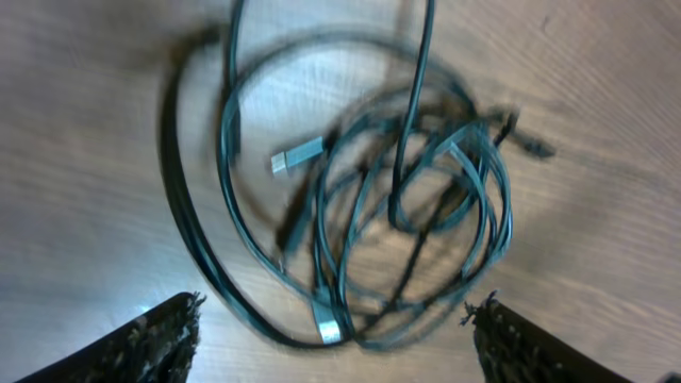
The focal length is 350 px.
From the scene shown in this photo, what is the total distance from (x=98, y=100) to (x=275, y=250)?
0.107 m

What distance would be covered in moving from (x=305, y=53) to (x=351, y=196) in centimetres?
8.0

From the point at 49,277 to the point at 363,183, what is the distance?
0.157 meters

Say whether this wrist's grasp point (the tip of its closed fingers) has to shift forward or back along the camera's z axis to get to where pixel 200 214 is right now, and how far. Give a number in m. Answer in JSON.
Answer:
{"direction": "forward", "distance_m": 0.075}

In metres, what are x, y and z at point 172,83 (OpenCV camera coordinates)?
(-0.073, -0.047, 0.149)

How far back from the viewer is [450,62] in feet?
0.644

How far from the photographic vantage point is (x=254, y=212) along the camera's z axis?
180 mm

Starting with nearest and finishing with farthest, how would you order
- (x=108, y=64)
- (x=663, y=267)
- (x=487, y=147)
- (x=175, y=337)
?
(x=175, y=337)
(x=108, y=64)
(x=487, y=147)
(x=663, y=267)

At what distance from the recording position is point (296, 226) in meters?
0.192

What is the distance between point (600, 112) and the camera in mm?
257

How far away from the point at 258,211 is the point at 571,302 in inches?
12.34

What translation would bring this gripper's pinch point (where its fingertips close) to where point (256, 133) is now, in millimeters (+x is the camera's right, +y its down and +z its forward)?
(-40, -62, 73)

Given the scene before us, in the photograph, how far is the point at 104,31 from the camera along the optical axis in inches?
5.30

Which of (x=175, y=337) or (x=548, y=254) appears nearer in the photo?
(x=175, y=337)

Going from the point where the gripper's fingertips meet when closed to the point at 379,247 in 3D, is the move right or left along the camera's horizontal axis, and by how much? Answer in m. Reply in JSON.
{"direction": "right", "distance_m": 0.025}

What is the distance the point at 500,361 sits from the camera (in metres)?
0.082

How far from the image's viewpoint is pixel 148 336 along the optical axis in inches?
2.78

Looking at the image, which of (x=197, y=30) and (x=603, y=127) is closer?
(x=197, y=30)

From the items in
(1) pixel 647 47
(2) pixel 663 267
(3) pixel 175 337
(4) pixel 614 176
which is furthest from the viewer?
(2) pixel 663 267

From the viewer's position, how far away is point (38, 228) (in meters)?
0.146

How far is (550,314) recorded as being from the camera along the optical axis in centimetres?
31.7

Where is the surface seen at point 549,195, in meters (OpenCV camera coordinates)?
(0.160, 0.002, 0.264)

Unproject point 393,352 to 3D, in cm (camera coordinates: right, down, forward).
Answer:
(3.8, 11.8, 25.2)

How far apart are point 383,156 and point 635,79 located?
0.722 ft

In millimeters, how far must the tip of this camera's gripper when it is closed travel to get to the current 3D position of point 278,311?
121

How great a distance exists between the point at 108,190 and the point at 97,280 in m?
0.045
